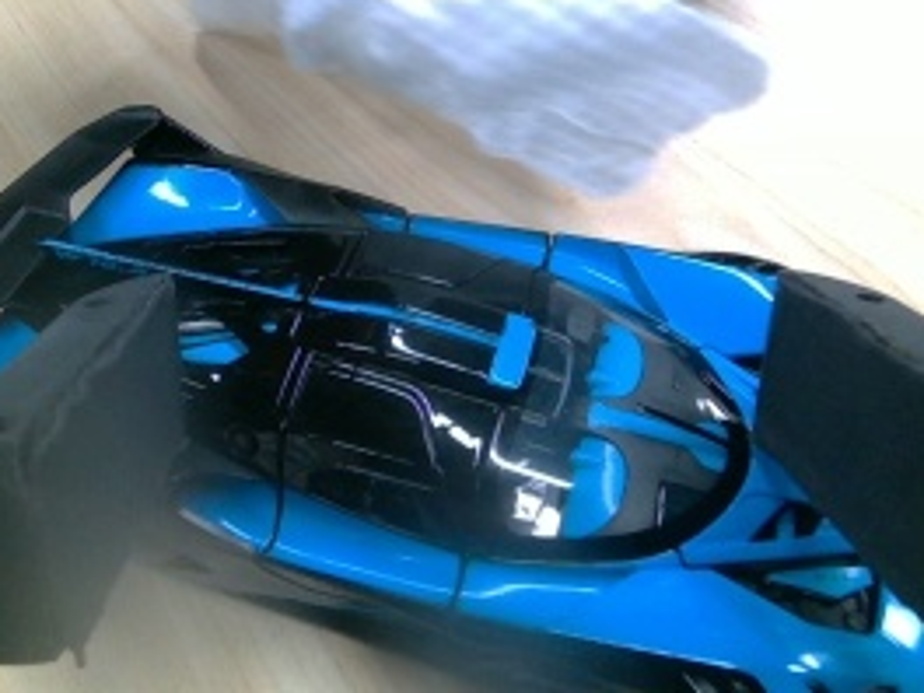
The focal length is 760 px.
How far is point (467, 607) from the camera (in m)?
0.088
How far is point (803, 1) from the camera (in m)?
0.205
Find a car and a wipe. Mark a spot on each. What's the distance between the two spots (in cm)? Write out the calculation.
Car: at (463, 460), depth ≈ 9.3 cm
Wipe: at (446, 8), depth ≈ 11.1 cm
Gap across the image ≈ 6.1 cm
Depth gap = 11.1 − 9.3 = 1.8 cm
Distance = √(gap across the image² + depth gap²) = √(6.1² + 1.8²) = 6.4 cm
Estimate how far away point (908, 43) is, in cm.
19.0
